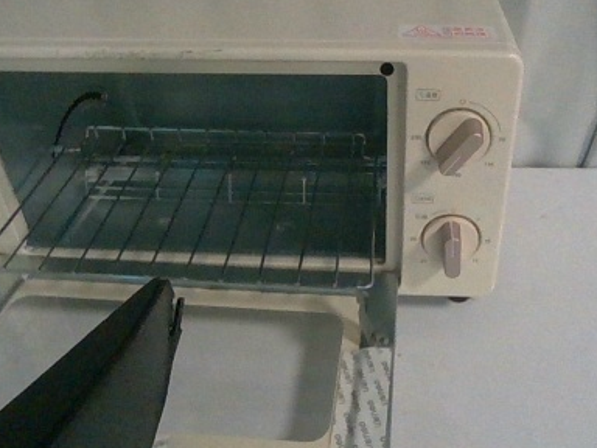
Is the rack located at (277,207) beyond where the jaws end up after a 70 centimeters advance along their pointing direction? nope
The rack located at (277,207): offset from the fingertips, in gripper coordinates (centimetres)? left by 6.4 centimeters, down by 21.3 centimeters, forward by 31.5 centimeters
